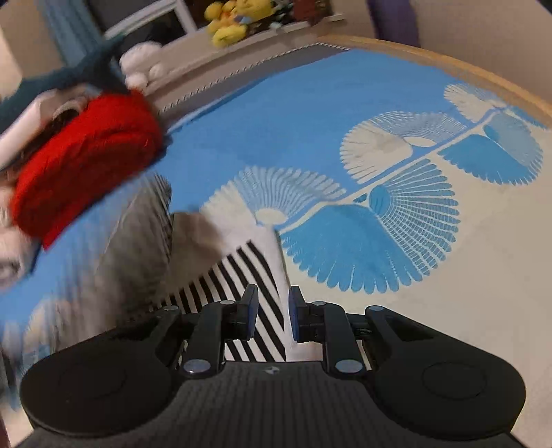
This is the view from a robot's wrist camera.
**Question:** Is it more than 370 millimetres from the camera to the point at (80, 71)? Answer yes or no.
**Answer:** Yes.

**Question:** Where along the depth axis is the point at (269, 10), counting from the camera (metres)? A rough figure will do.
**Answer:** About 0.90 metres.

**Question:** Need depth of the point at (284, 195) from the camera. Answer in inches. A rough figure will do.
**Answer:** About 16 inches.

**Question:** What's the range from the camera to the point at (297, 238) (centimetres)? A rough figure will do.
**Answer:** About 34 centimetres.

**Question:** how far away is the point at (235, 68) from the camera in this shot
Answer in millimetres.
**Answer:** About 1001 millimetres.

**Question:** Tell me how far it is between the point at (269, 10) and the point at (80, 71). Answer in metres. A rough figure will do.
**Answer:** About 0.90 metres.

